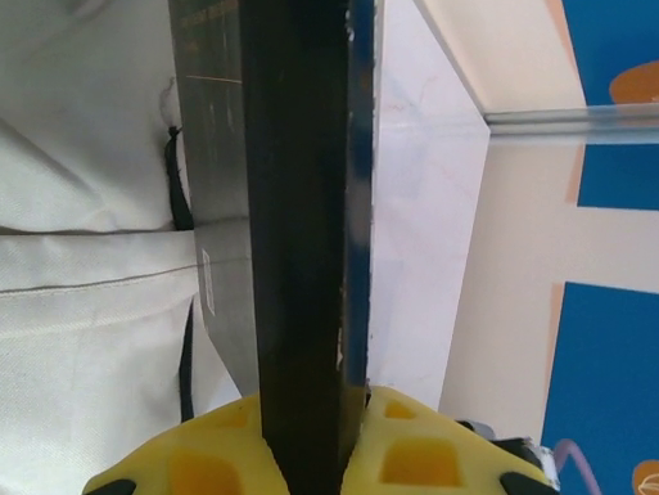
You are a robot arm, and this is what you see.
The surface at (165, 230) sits 22.4 cm from the camera.
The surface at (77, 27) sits 17.6 cm from the camera.
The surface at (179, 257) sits 22.8 cm from the camera.
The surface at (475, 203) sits 74.8 cm from the camera.
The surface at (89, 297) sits 19.6 cm from the camera.
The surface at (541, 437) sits 67.6 cm from the camera.
